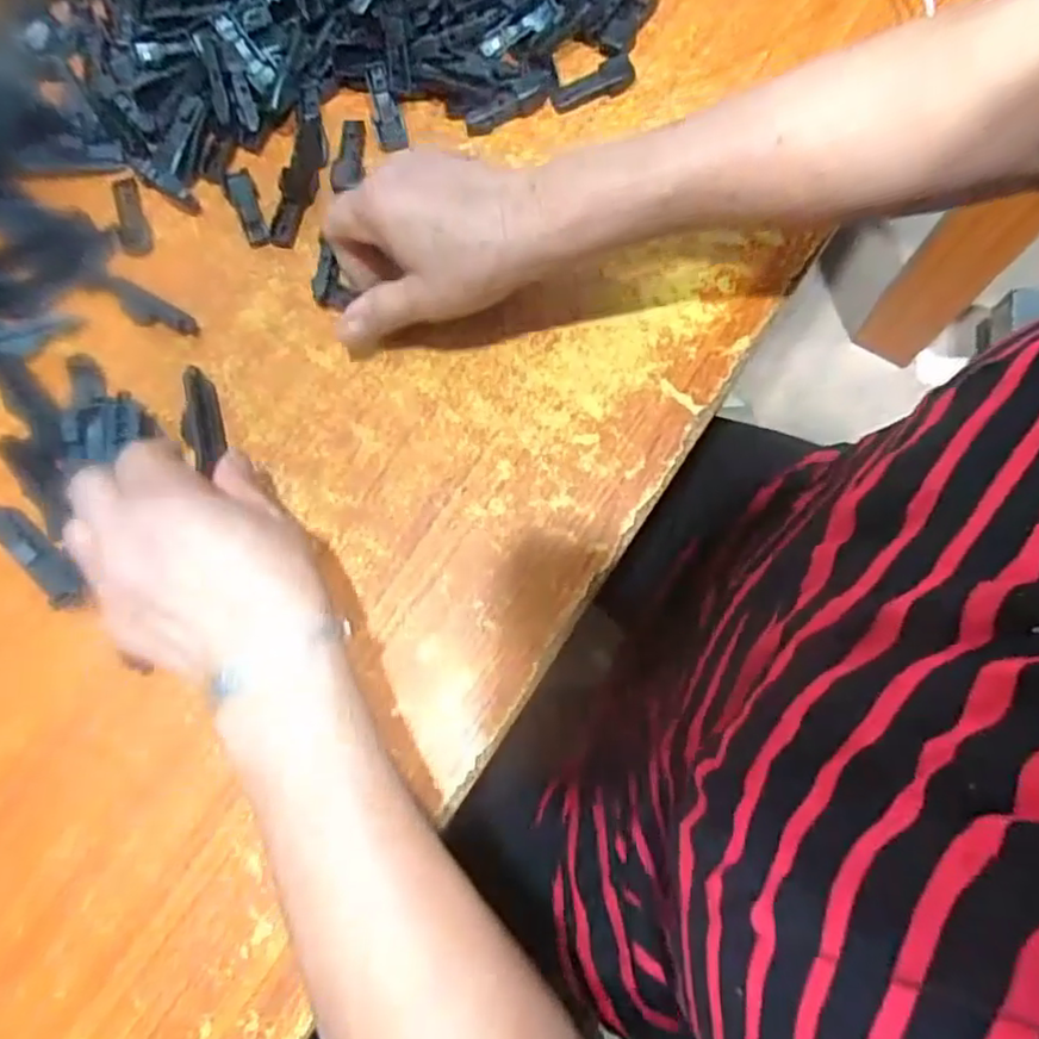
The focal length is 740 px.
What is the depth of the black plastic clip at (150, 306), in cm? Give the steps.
Edges: (101, 283), (197, 335)
Physical size ~ 6.1 cm
Size in the image = sqrt((197 - 101)**2 + (335 - 283)**2) = 109 px
Depth = focal length * physical size / size in the image = 740 * 6.1 / 109 = 41.4 cm
